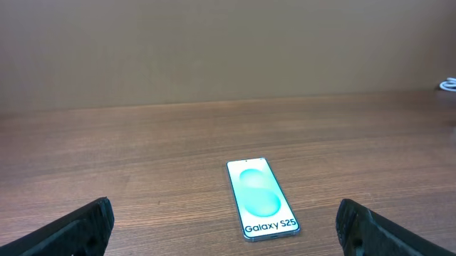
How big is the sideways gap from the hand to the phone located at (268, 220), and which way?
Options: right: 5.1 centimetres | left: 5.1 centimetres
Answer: right: 5.1 centimetres
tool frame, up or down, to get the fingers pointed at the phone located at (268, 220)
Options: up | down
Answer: down
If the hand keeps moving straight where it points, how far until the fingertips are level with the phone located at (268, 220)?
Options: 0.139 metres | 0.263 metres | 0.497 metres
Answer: 0.139 metres
